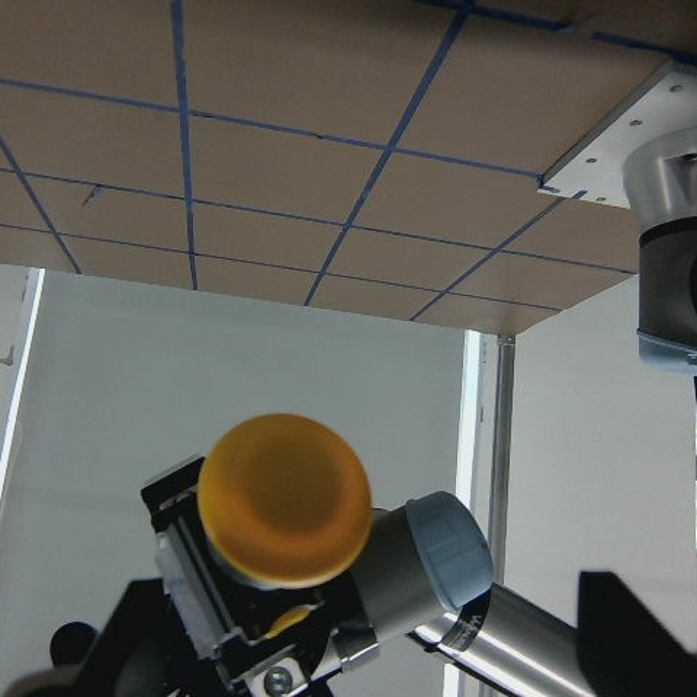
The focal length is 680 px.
> Before the grasp: does the cap at (283, 490) fit within a 0.88 inches grip aperture? True or false?
False
> The cap at (283, 490) is how far from the camera (inches)? Roughly is fine. Number only.
6
